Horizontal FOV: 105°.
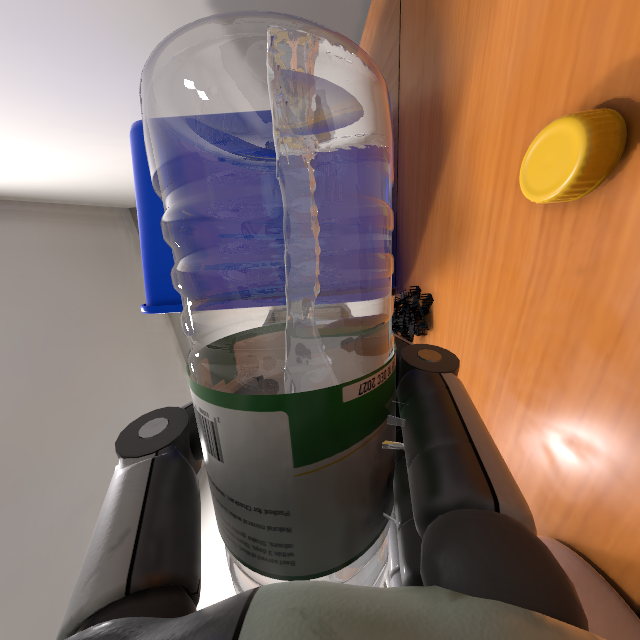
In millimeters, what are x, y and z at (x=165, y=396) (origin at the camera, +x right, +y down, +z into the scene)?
(-1634, 809, 2559)

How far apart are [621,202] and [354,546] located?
0.144 metres

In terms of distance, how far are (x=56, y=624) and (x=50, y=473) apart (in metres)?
0.858

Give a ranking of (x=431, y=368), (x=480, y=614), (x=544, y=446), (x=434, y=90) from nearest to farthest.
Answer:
(x=480, y=614) < (x=431, y=368) < (x=544, y=446) < (x=434, y=90)

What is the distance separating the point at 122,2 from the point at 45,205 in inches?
80.39

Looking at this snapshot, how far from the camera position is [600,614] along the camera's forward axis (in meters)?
0.095

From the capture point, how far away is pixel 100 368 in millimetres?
1861

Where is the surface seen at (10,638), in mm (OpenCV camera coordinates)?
(-1563, 1608, 1221)

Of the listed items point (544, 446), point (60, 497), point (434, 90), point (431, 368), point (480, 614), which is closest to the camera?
point (480, 614)

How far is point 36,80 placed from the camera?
44.3cm

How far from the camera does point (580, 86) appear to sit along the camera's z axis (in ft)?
0.317

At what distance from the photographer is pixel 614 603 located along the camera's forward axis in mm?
97

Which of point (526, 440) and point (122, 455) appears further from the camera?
point (526, 440)

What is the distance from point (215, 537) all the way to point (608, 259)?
3369 mm

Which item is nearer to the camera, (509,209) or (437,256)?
(509,209)

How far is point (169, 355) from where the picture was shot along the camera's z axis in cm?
269.5

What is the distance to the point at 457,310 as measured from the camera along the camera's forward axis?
201mm

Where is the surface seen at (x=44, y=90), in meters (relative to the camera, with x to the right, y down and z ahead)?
(-0.539, -0.449, 0.474)

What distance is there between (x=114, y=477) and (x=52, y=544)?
7.963 ft

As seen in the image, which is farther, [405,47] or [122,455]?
[405,47]

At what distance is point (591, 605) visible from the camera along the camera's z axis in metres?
0.097

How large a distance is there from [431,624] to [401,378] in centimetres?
5.7

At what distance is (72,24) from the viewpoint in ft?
1.114
